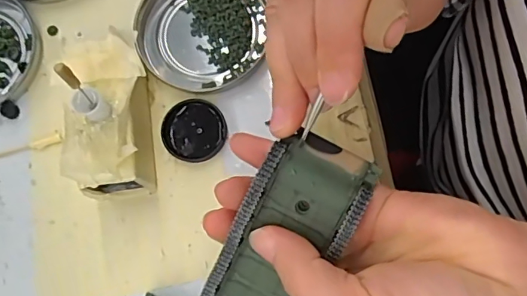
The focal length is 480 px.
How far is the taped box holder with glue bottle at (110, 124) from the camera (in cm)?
25.0
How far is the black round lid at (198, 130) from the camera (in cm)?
27.4
